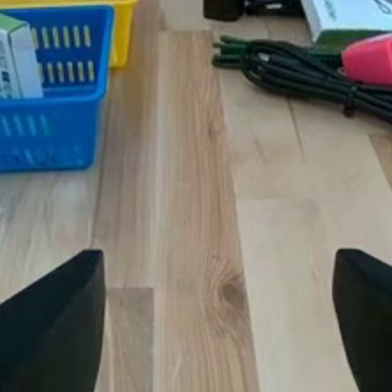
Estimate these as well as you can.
**Question:** How far is the spot at 304,69 from where the picture was taken?
**Answer:** 0.385 metres

**Question:** Is the spot at 306,94 more in the foreground than the spot at 369,235? Write 1 for yes and 0 for no.
**Answer:** 0

**Question:** camera to the spot at 46,39 distance pls
**Answer:** 0.383 metres

**Question:** What's the camera depth reading for the spot at 229,172?
**Answer:** 0.341 metres

**Question:** So how far away from us is the spot at 103,33 in this picture?
**Answer:** 0.377 metres

**Question:** Estimate the camera's range to the spot at 297,121.
**Answer:** 0.377 metres

**Question:** Work out how far the spot at 304,69 is from the spot at 103,33.
**Answer:** 0.137 metres

